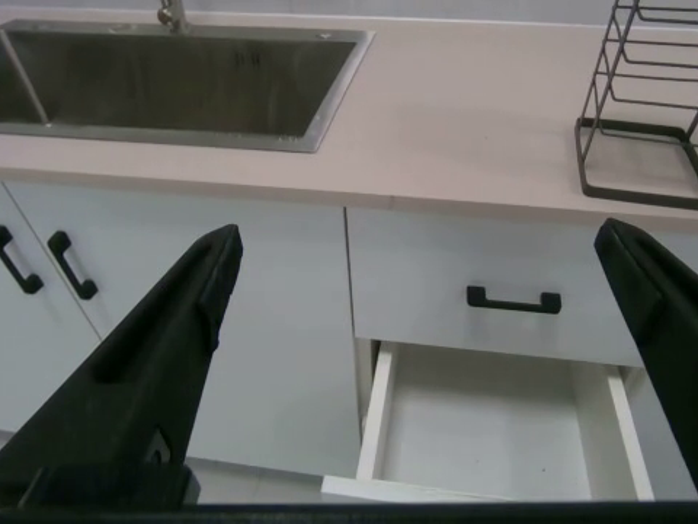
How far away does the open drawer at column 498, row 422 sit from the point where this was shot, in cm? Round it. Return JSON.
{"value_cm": 68}
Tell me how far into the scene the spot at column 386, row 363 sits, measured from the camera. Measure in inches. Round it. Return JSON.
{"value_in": 24}
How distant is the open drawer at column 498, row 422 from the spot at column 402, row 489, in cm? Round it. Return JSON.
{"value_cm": 27}
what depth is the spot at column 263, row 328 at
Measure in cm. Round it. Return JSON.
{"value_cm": 61}
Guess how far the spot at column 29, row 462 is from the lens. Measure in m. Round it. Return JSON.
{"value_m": 0.07}
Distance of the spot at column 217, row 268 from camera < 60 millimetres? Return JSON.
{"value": false}
